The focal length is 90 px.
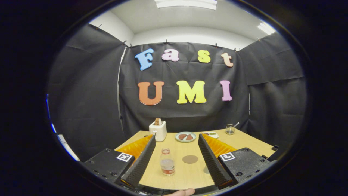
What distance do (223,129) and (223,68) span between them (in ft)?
3.054

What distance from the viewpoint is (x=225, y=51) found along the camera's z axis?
3.526 ft

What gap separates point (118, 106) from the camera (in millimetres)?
933

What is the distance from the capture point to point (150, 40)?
106.6 centimetres

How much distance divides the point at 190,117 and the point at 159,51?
1092 millimetres

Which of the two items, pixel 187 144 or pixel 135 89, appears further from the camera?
pixel 135 89

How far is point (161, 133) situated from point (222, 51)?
1549mm

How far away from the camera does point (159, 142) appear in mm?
662

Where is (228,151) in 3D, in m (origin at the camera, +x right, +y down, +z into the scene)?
(0.062, 0.069, 0.077)

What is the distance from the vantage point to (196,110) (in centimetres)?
100.6

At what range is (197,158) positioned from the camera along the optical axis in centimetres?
43.6

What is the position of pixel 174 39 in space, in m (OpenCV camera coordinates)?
(-0.038, -1.125, 1.078)

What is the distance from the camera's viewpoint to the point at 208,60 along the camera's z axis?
105.7 cm

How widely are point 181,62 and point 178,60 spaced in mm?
58

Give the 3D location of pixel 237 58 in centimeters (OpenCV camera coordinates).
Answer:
(102.1, -83.0, 106.5)

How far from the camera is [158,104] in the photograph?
3.271 ft

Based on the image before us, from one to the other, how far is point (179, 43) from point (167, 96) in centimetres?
92.0

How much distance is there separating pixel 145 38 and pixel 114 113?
1.402m

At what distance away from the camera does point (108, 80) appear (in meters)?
0.758

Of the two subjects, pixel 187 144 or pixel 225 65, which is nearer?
pixel 187 144

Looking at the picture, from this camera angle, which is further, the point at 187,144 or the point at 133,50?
the point at 133,50
